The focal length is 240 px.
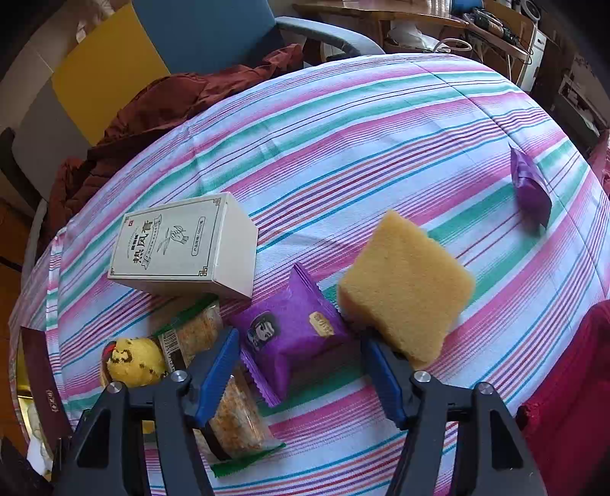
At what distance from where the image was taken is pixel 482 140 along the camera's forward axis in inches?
6.08

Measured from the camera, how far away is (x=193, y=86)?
292 mm

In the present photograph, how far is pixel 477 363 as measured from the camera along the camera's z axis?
0.10 m

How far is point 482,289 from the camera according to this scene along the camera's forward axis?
120 mm

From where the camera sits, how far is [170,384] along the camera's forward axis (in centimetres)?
6.6

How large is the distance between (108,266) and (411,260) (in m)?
0.28

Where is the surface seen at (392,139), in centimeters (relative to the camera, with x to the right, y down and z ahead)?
(8.1, -11.0, 17.1)

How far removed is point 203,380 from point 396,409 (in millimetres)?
67

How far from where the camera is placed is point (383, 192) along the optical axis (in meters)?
0.16

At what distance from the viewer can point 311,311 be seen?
4.43 inches

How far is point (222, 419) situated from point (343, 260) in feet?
0.40

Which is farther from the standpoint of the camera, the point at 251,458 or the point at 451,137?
the point at 451,137

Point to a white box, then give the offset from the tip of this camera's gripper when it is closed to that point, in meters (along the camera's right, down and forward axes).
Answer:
(183,244), offset (-0.064, -0.048, -0.014)

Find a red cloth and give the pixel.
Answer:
(572, 382)

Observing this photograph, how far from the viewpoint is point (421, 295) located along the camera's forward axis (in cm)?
9.6

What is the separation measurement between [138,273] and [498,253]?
9.48 inches

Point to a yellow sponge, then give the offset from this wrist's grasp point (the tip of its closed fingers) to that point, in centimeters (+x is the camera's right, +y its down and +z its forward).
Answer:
(404, 286), offset (4.7, -2.7, -2.9)

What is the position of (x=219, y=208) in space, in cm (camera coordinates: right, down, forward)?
(-4.3, -3.1, 11.8)

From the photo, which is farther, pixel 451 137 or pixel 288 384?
pixel 451 137

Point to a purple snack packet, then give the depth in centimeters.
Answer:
(294,328), 10.8 centimeters
